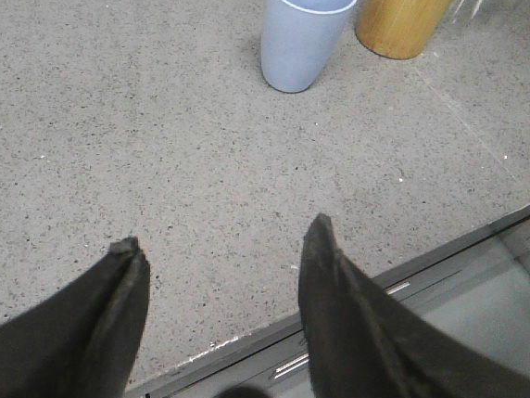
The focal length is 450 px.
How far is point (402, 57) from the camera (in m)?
0.51
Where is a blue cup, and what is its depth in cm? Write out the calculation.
Position in the image: (310, 1)
Edges: (263, 23), (340, 33)
Size in the image = √((340 - 263)² + (33 - 23)²) = 78 px
Physical size ≈ 6.9 cm
Distance from the camera = focal length · physical size / size in the image = 450 · 6.9 / 78 = 39.8 cm
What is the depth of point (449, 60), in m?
0.52
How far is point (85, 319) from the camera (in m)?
0.08
